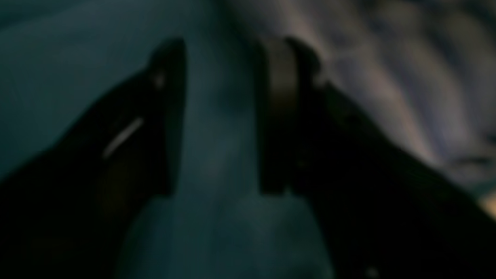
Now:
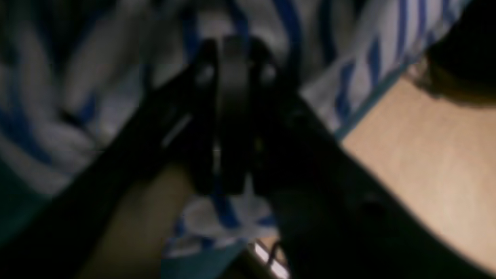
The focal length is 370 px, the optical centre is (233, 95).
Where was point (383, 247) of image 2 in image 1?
on the gripper
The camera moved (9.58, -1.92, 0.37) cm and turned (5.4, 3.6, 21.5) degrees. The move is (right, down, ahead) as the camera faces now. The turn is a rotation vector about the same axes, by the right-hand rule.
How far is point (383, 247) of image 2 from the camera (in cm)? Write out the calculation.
In image 1: it moves with the camera, so can't triangulate
Depth by eye ≈ 5.4 cm
